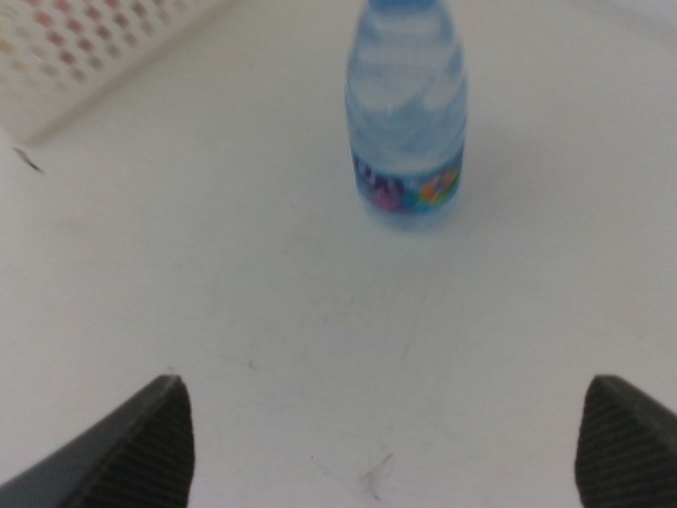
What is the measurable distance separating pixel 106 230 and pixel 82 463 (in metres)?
0.36

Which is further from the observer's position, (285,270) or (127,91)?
(127,91)

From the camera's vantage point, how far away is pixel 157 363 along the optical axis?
0.37 metres

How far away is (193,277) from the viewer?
0.40 meters

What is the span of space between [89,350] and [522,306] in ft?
0.83

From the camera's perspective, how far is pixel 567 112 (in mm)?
437

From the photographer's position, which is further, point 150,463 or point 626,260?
point 626,260

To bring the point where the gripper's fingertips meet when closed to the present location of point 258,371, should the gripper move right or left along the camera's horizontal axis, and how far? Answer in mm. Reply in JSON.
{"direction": "left", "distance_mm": 54}

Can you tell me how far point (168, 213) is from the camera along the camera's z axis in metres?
0.42

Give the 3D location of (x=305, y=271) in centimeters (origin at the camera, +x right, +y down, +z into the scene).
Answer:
(-2.0, 1.1, 39.3)

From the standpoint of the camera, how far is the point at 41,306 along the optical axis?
39.8 cm

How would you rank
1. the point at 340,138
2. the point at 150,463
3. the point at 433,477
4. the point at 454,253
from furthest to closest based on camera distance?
the point at 340,138 → the point at 454,253 → the point at 433,477 → the point at 150,463

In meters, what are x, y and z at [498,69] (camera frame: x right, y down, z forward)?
(0.116, -0.134, 0.462)

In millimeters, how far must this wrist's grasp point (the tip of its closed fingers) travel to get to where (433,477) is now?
225

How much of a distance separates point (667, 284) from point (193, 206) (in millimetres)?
296

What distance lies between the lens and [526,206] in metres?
0.40

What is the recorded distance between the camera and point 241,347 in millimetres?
371

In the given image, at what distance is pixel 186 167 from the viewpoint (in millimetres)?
443

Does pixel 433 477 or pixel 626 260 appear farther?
pixel 626 260

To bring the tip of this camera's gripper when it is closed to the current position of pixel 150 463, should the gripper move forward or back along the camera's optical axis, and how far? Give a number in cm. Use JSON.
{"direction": "back", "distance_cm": 2.0}

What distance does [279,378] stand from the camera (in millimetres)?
359

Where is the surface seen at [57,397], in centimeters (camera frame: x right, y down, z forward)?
(-15.9, 8.1, 36.7)

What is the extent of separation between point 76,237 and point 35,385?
100 millimetres

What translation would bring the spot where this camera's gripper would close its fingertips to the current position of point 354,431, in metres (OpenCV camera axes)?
(0.000, 0.063, 0.222)

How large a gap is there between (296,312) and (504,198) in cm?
15.1

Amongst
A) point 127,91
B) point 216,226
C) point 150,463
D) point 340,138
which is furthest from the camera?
point 127,91

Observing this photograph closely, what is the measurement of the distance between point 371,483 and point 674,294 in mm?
202
